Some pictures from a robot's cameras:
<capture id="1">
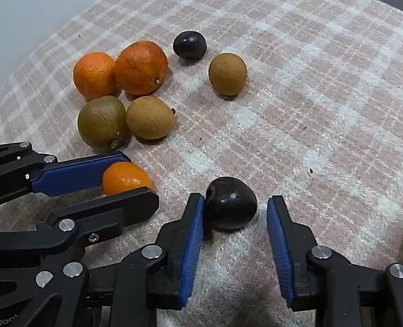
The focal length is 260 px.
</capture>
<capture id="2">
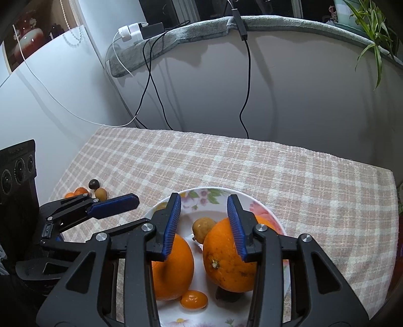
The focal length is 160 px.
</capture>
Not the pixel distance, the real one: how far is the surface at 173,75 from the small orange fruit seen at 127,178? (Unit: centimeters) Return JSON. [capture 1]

{"result_cm": 9.3}

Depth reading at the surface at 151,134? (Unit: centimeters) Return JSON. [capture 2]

{"result_cm": 32.7}

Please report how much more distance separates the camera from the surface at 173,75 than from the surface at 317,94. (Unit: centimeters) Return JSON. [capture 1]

{"result_cm": 3.8}

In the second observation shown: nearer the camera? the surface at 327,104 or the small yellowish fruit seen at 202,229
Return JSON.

{"result": "small yellowish fruit seen at 202,229"}

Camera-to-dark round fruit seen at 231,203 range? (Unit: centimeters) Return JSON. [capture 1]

{"result_cm": 11.2}

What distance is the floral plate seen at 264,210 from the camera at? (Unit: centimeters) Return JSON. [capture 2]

{"result_cm": 14.1}

